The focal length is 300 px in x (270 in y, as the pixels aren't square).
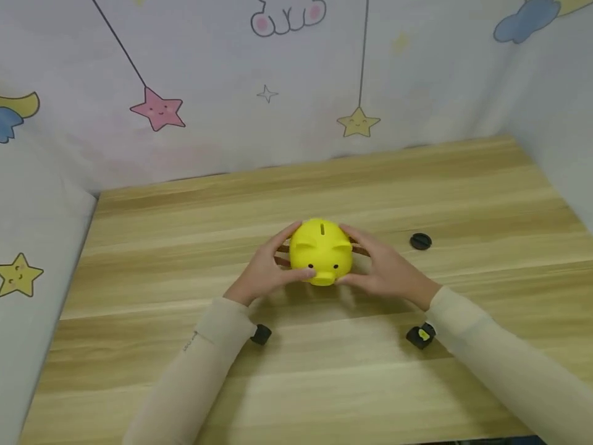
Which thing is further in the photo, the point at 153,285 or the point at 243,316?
the point at 153,285

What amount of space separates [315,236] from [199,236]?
294mm

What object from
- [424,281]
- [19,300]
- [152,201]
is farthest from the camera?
[152,201]

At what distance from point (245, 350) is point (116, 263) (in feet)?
1.162

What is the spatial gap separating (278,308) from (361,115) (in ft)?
1.505

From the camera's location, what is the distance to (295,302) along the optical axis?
535 mm

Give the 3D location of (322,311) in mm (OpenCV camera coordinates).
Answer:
(45, 172, 532)

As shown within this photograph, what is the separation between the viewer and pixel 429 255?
57.5cm

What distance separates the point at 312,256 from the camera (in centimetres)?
44.6

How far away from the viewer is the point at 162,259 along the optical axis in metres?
0.617

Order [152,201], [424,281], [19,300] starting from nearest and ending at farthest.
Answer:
[424,281], [19,300], [152,201]

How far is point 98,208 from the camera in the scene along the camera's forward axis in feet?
2.292

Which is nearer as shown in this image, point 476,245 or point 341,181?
point 476,245

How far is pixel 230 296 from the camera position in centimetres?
45.0

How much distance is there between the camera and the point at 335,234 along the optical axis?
460 millimetres

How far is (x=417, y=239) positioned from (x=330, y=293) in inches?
8.10

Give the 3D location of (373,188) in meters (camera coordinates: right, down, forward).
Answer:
(0.162, -0.080, 0.651)

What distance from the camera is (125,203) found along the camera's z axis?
70.1cm

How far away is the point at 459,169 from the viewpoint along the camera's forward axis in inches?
26.04

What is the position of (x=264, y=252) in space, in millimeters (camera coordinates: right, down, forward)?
(-50, 51, 467)

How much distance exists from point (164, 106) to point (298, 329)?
0.525 meters

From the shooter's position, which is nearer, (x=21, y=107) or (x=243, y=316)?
(x=243, y=316)

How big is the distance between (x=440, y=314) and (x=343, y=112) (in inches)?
17.75
